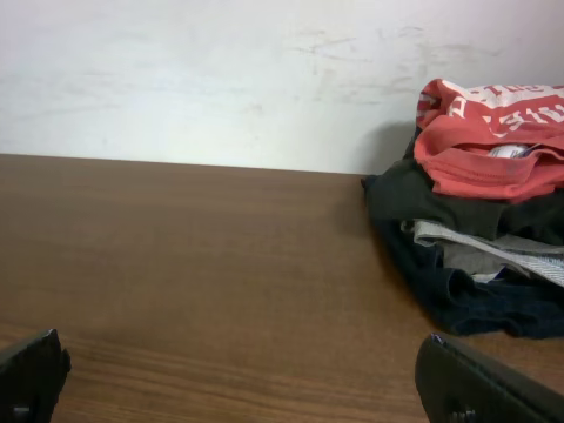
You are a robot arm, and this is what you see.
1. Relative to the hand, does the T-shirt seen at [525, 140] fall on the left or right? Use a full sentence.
Measured against the claw, the T-shirt seen at [525, 140] lies right.
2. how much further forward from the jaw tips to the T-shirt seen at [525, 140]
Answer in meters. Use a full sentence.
Depth-wise, along the approach, the T-shirt seen at [525, 140] lies in front of the fingers by 0.258 m.
